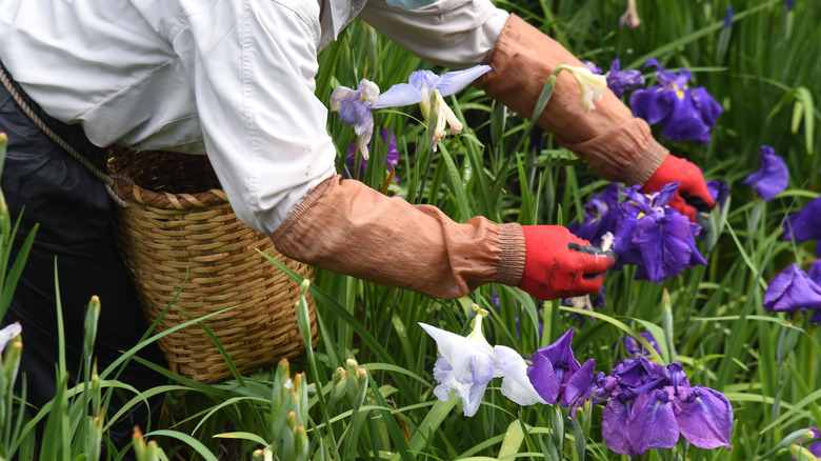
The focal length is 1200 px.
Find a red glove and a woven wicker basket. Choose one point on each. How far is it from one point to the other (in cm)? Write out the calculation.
Red glove: at (561, 263), depth ≈ 141.8 cm
Woven wicker basket: at (203, 266), depth ≈ 149.6 cm
Offset in the image plane ≈ 43.6 cm
Depth offset = 149.6 − 141.8 = 7.8 cm
Straight-line distance = √(offset in the image plane² + depth offset²) = √(43.6² + 7.8²) = 44.3 cm
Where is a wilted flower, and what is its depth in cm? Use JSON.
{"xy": [478, 367], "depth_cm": 122.0}
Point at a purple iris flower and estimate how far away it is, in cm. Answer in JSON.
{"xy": [662, 409], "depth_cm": 124.8}
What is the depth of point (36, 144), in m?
1.411
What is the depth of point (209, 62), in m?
1.277
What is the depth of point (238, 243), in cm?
150.4
